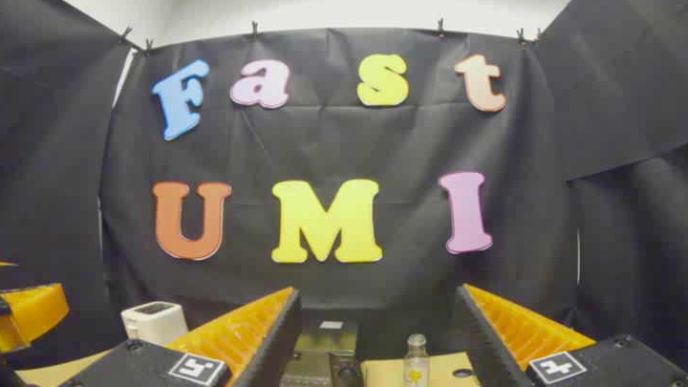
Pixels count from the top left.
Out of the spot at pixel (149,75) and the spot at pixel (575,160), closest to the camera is the spot at pixel (575,160).
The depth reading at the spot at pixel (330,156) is 1059 mm.
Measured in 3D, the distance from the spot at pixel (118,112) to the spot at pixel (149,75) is 233 mm.
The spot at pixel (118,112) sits 1029 mm from the camera.
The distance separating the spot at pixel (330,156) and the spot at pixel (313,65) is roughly 439 mm.
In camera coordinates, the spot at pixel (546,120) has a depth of 1010 mm.
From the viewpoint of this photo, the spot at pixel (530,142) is 1004 mm away.
